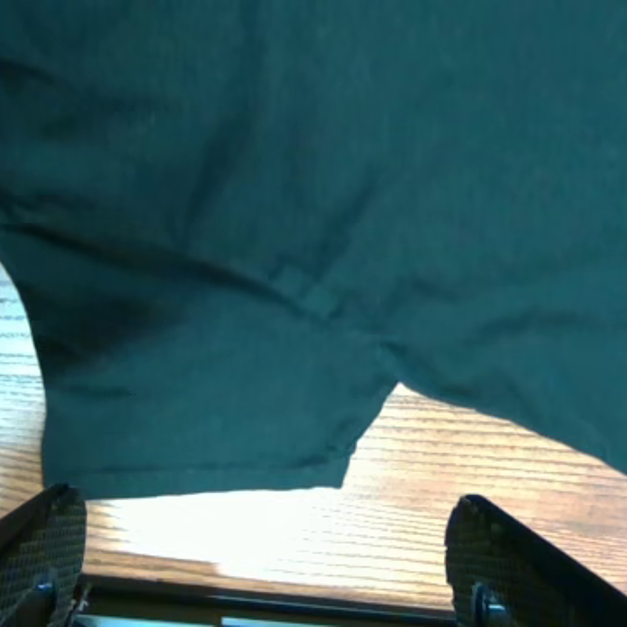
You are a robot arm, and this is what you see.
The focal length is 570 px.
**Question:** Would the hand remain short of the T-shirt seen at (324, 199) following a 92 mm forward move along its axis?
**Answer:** yes

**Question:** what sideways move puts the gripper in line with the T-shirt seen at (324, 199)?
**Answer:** right: 0.9 in

